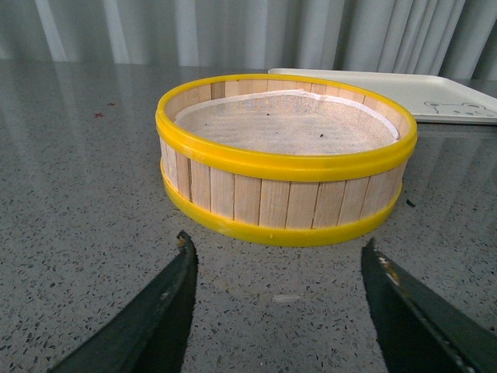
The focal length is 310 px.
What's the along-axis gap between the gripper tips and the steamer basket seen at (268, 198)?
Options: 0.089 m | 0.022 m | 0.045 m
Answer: 0.089 m
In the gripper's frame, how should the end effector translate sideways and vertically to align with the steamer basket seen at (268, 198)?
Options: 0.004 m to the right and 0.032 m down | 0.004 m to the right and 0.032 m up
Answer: 0.004 m to the right and 0.032 m down
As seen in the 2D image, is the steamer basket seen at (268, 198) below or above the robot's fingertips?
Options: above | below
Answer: above
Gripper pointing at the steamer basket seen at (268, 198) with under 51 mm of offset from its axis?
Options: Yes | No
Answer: Yes
